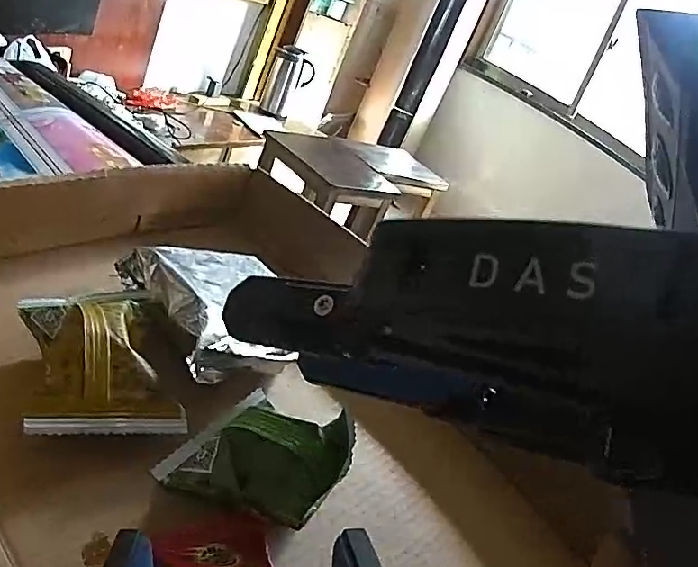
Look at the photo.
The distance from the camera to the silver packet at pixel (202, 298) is 8 inches.
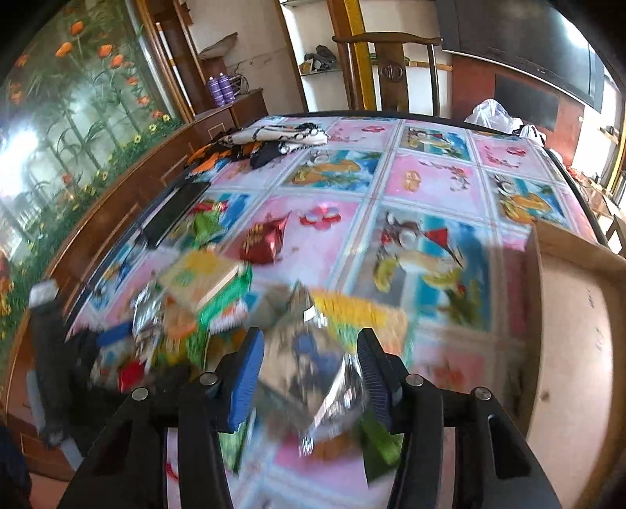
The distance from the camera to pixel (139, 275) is 11 inches.
